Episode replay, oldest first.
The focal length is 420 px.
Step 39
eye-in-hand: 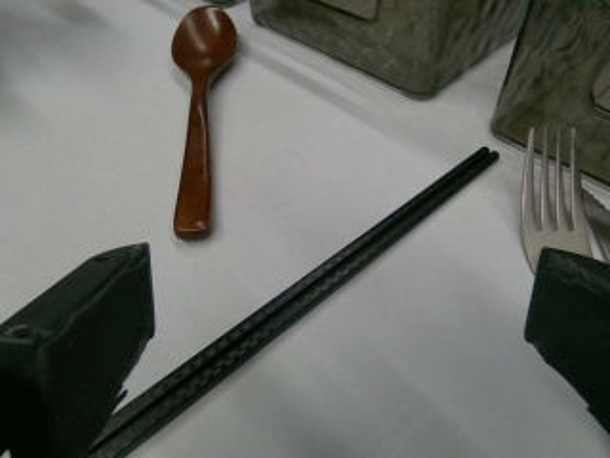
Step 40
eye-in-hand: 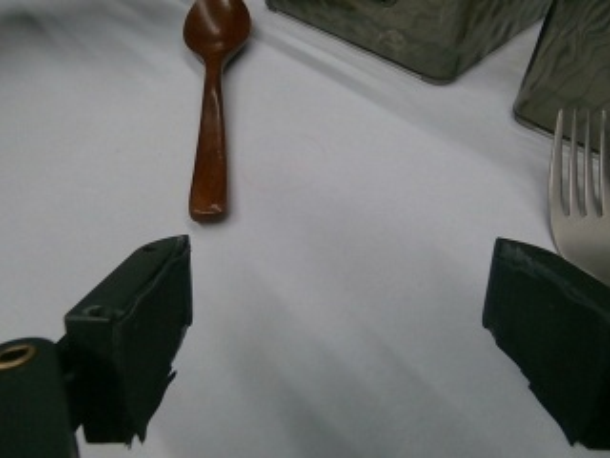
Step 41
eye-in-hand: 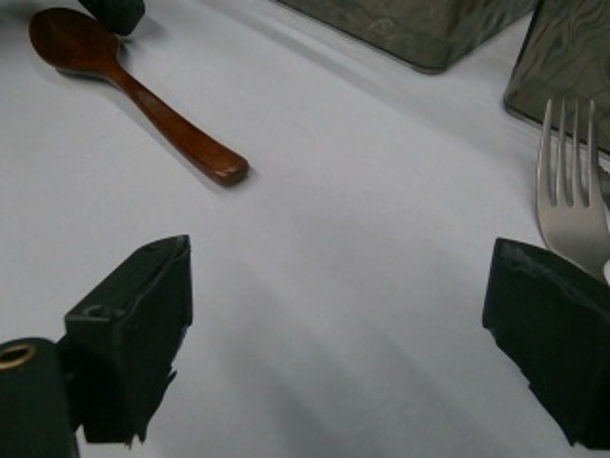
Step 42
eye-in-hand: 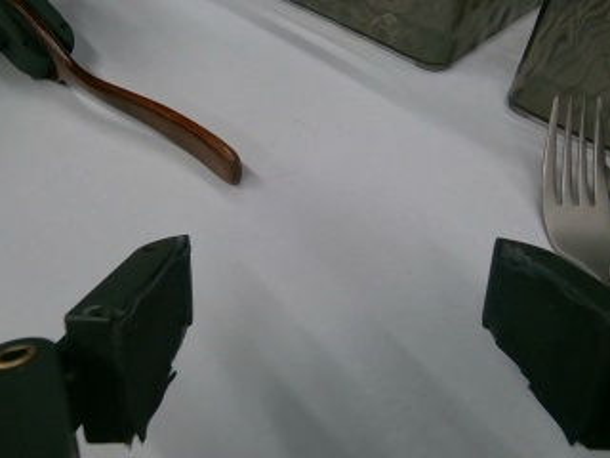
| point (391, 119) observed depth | 7.5 inches |
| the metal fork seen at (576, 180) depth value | 6.4 inches |
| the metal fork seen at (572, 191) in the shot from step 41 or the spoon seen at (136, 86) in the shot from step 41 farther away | The spoon |
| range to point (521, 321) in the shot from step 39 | 5.5 inches |
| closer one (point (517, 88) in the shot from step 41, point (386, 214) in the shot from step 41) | Point (386, 214) in the shot from step 41 |
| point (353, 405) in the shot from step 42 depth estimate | 4.6 inches |
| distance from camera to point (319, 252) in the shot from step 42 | 5.8 inches |
